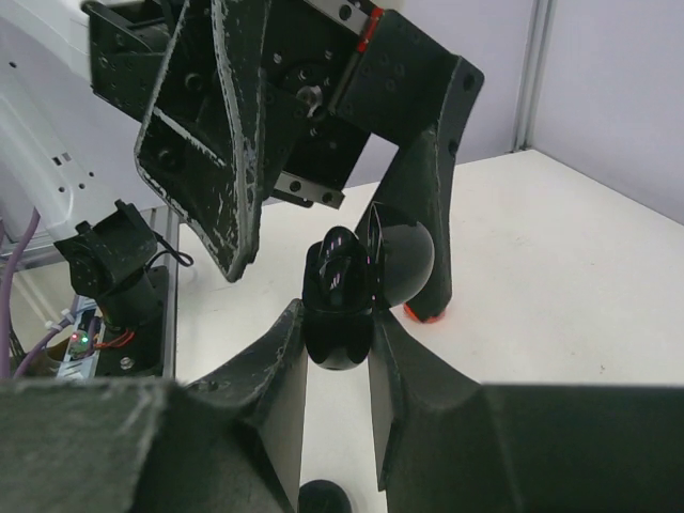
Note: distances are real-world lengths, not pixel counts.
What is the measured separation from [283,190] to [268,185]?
1.4 cm

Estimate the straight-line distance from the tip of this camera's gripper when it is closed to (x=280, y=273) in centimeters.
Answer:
43.3

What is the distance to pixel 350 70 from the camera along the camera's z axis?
0.617ft

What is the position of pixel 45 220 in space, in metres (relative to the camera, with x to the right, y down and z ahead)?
(-0.292, -0.038, 0.403)

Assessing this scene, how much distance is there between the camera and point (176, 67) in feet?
0.493

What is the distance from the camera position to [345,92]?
189 millimetres

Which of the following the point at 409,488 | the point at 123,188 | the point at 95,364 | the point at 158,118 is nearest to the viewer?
the point at 409,488

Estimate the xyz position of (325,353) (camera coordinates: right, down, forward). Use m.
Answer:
(-0.005, 0.027, 0.121)

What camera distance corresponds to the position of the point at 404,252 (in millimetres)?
113

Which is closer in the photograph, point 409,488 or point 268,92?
point 409,488

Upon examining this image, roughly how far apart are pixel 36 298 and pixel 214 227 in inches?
28.22

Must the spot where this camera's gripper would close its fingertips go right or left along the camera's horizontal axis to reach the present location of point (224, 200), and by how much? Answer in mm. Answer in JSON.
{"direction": "left", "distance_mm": 35}

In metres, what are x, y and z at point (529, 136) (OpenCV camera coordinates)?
(0.400, -0.265, 0.889)

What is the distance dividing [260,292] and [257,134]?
43.1 centimetres

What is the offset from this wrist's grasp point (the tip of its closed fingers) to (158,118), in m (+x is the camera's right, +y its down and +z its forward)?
(-0.068, -0.071, 0.006)

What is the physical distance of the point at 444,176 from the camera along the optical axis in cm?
18.5

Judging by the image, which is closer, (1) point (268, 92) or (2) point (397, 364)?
(2) point (397, 364)

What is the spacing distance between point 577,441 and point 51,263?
0.841 m

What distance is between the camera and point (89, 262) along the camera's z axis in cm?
41.8

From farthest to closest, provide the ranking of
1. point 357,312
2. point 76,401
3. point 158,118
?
point 158,118
point 357,312
point 76,401

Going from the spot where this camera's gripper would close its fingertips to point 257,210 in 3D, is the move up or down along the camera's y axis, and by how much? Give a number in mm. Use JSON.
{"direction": "up", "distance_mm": 32}

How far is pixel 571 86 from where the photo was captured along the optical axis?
0.751 m

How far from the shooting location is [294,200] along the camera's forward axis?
8.51 inches

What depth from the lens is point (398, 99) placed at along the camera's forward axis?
200 mm

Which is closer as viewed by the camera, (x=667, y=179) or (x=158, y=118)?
(x=158, y=118)

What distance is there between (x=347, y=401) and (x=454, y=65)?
311 mm

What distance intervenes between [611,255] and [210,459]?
0.619m
